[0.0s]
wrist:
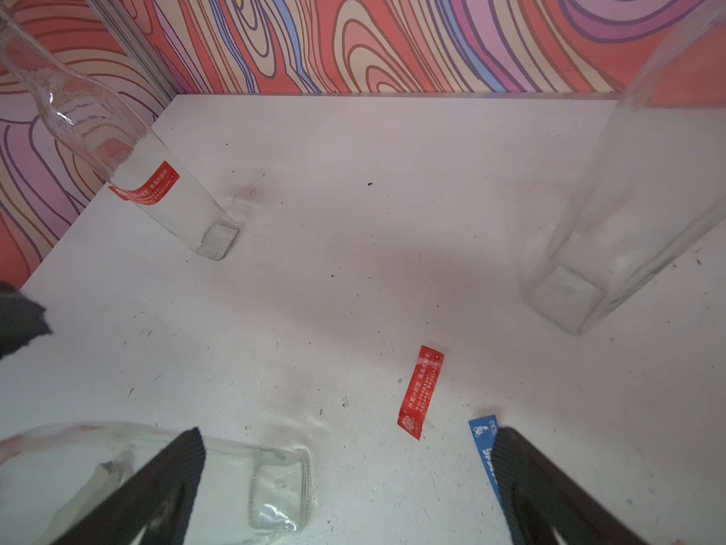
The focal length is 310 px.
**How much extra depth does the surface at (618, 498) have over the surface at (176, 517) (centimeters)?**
13.1 centimetres

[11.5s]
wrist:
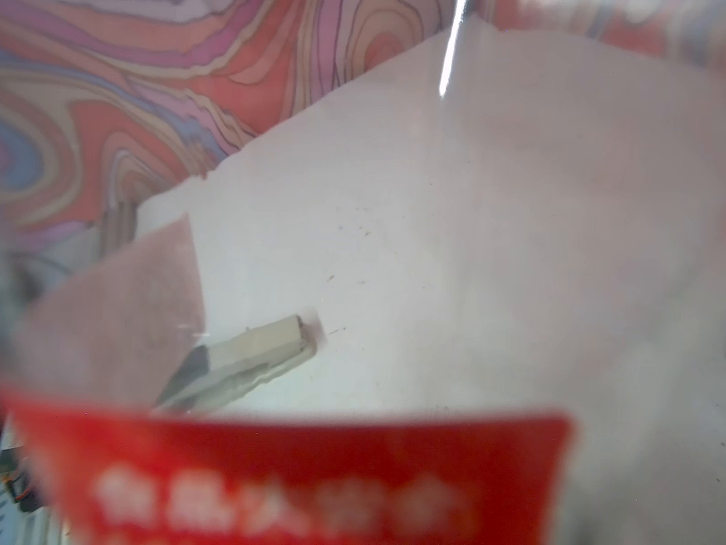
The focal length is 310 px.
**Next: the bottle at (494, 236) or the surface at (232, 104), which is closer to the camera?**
The bottle at (494, 236)

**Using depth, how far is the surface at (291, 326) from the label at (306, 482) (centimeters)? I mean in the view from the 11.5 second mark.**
18.9 centimetres

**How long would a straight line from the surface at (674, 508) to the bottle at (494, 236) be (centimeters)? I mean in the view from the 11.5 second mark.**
20.6 centimetres

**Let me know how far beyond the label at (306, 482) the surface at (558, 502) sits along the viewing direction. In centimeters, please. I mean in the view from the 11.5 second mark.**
11.9 centimetres

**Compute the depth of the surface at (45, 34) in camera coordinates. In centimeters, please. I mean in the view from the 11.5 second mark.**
35.7 centimetres

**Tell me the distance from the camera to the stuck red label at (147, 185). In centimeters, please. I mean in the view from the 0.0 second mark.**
28.8 centimetres

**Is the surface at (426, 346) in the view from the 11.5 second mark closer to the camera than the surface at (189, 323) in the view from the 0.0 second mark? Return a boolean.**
True

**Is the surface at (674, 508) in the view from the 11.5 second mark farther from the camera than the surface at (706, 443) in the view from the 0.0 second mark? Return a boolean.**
False

